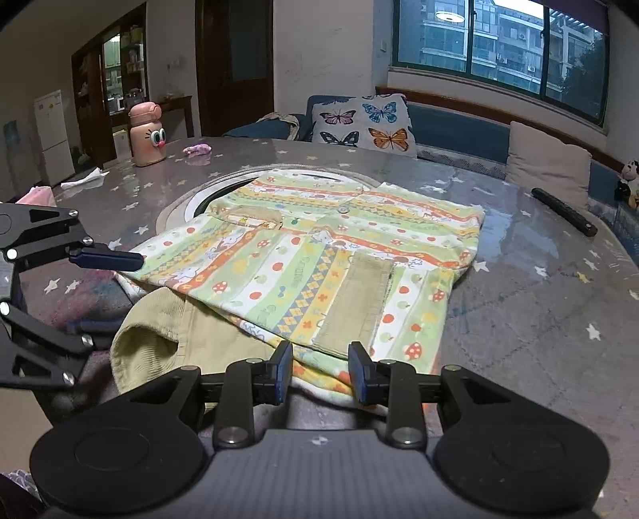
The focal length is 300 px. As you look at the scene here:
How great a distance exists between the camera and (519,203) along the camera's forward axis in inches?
16.71

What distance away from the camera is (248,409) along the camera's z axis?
66mm

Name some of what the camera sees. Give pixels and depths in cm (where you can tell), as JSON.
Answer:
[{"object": "tan corduroy cloth", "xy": [160, 335]}, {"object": "shirt", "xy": [320, 248], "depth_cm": 25.1}, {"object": "tabletop", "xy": [539, 319], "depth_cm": 20.4}]

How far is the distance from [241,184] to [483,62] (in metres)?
2.623

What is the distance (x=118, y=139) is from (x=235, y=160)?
4.184 meters

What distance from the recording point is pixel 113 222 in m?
0.340

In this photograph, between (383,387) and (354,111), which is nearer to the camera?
(383,387)

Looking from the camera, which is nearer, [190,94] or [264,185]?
[264,185]

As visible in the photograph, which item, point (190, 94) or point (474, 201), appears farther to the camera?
point (190, 94)

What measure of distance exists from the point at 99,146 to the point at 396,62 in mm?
4112

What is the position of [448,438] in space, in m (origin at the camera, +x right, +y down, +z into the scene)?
(0.026, 0.033, 0.050)

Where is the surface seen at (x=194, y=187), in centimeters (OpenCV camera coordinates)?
(-20.1, -14.3, 42.8)

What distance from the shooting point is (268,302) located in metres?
0.204

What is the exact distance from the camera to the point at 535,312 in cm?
21.3

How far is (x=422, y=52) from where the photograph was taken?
6.313ft

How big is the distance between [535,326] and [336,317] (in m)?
0.171

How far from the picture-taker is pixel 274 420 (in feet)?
0.477

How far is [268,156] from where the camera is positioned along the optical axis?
1.823ft
